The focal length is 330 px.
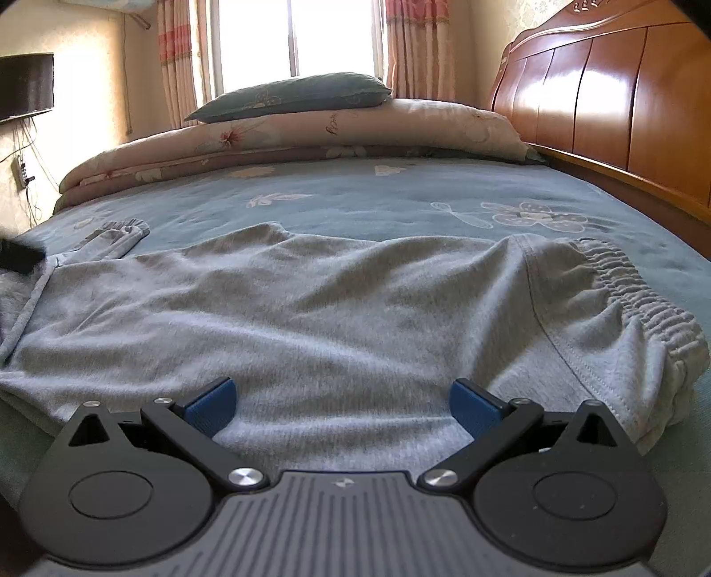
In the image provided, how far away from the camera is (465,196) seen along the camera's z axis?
47.2 centimetres

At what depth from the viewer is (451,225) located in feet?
1.166

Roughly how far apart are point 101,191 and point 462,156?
1.348m

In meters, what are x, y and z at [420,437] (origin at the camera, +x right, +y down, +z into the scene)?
(0.031, 0.055, 0.126)

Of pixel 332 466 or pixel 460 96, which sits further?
pixel 460 96

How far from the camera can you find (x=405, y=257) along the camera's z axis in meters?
0.243

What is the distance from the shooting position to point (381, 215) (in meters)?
0.392

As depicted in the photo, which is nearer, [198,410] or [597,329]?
[198,410]

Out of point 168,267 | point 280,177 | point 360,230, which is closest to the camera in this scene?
point 168,267

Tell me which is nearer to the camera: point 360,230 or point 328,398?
point 328,398

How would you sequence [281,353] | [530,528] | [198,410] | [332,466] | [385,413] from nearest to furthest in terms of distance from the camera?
1. [530,528]
2. [198,410]
3. [332,466]
4. [385,413]
5. [281,353]

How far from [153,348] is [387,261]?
17.4 centimetres

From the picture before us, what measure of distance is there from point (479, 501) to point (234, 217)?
47.1 cm

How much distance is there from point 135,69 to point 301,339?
10.374 ft

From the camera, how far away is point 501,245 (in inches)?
8.22

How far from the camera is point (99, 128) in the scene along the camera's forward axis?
171.0 cm

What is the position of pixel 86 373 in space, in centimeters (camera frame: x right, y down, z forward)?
(-17.2, 4.6, 16.9)

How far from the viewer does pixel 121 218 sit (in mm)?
569

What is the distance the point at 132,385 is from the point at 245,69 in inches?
114.49

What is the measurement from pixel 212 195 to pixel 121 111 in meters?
2.438

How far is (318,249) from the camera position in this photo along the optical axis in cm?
27.6

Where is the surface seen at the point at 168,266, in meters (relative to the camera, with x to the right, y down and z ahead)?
(-0.176, -0.039, 0.297)

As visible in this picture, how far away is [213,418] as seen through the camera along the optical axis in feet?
0.354
